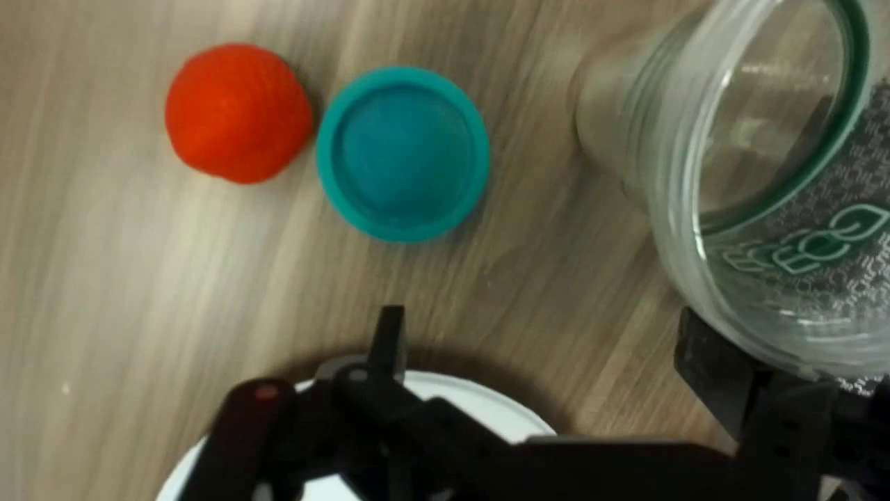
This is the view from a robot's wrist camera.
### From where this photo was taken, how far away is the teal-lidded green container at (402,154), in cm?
That's 15 cm.

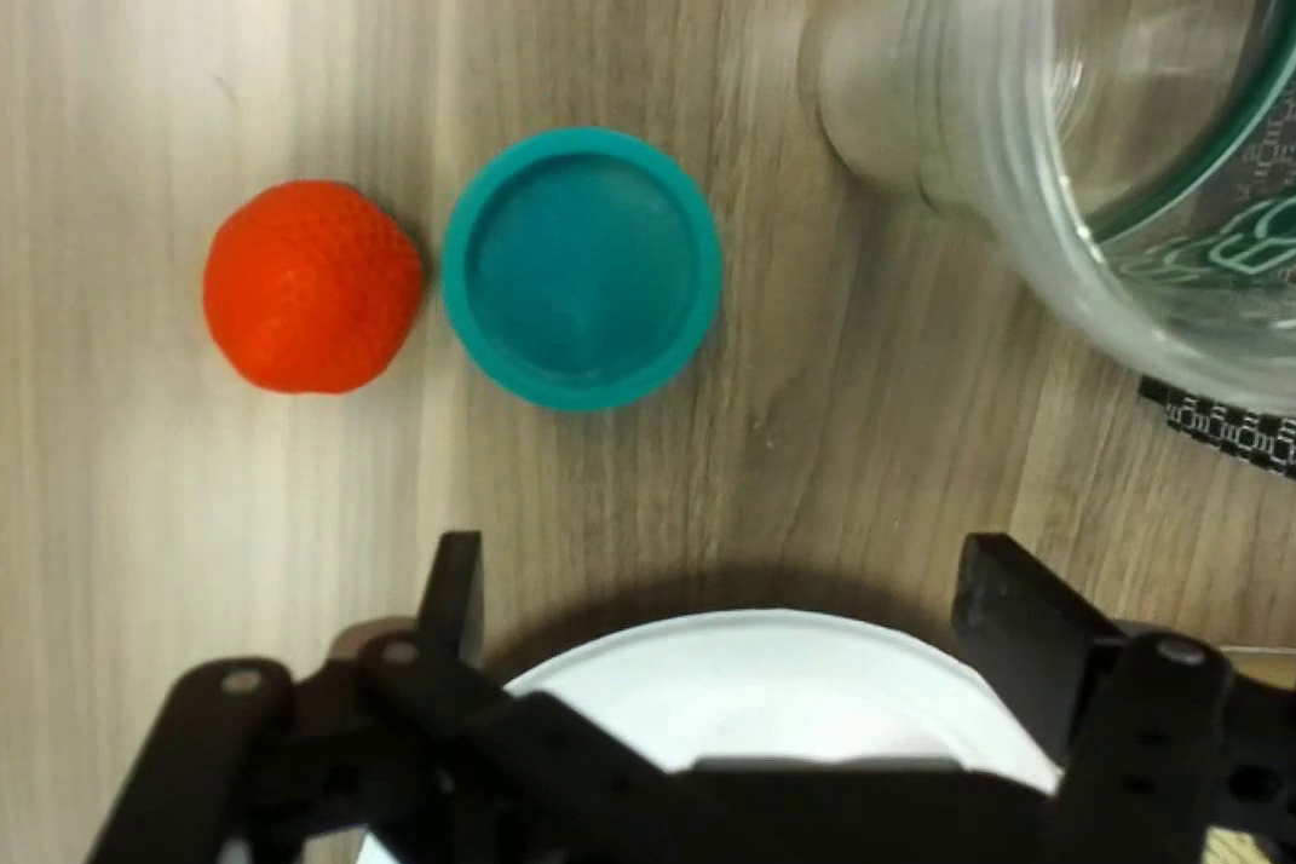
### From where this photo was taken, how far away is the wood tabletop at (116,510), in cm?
That's 22 cm.

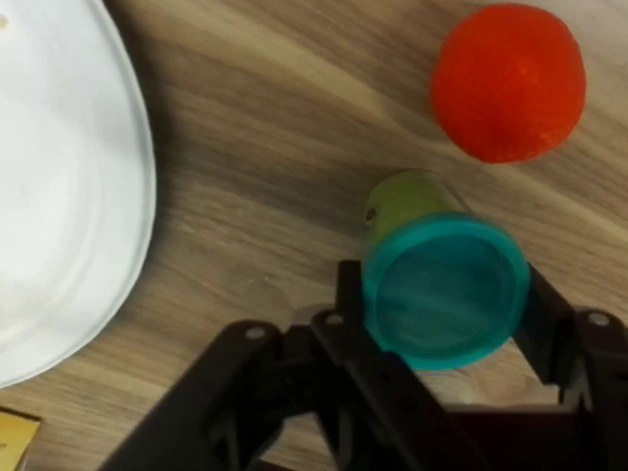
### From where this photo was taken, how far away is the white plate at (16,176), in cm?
That's 18 cm.

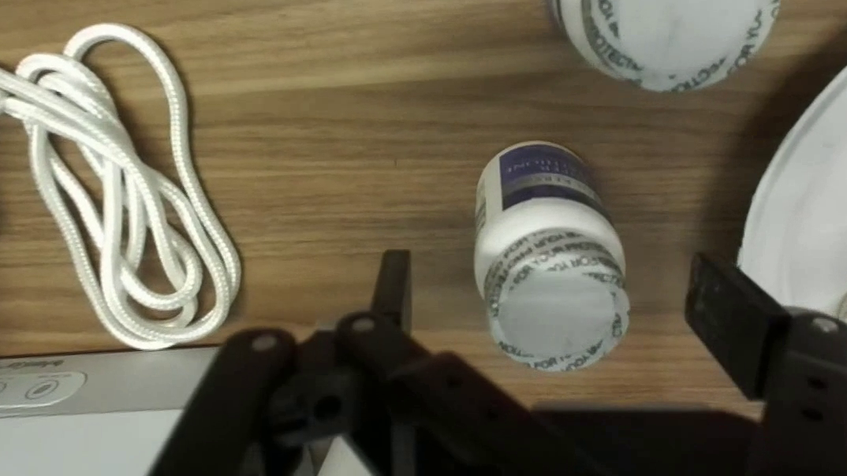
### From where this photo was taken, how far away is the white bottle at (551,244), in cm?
That's 15 cm.

